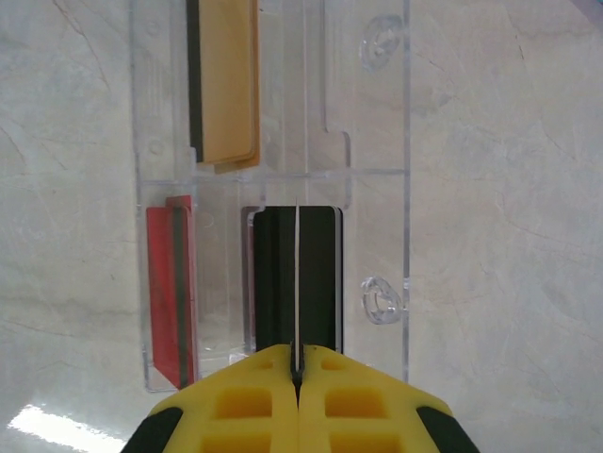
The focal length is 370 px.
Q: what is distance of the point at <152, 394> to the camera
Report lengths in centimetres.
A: Close to 20.3 cm.
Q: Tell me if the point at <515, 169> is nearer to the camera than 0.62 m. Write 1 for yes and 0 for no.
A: 1
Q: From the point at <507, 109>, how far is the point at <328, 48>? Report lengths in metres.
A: It comes to 0.134 m.
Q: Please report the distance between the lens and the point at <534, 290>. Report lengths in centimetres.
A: Roughly 26.8 cm from the viewpoint.
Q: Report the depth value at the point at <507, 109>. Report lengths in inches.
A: Roughly 9.9 in.
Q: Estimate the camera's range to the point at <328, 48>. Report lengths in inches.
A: That's 8.6 in.
